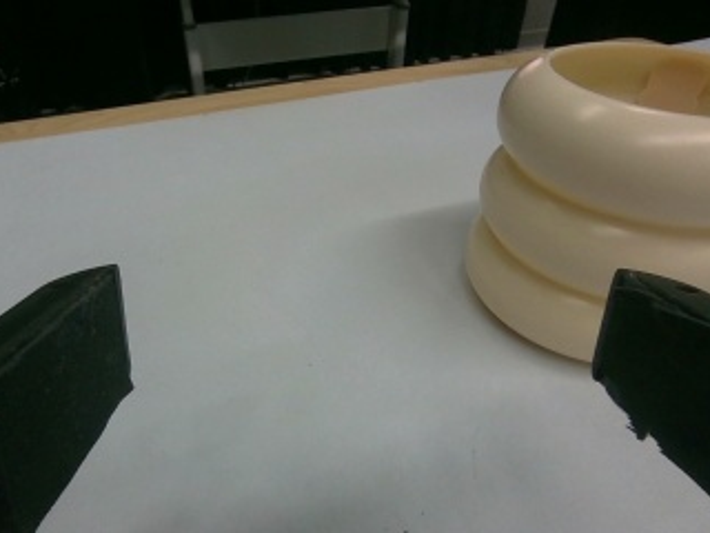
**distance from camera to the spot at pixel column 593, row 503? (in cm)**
15.8 centimeters or so.

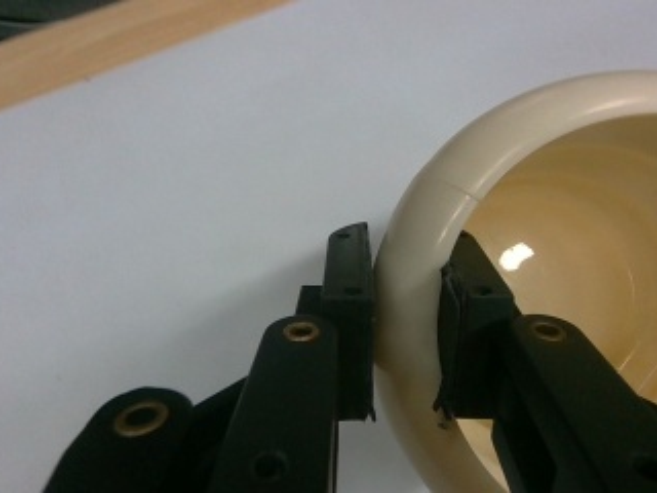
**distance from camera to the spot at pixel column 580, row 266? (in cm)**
16.6 centimeters or so.

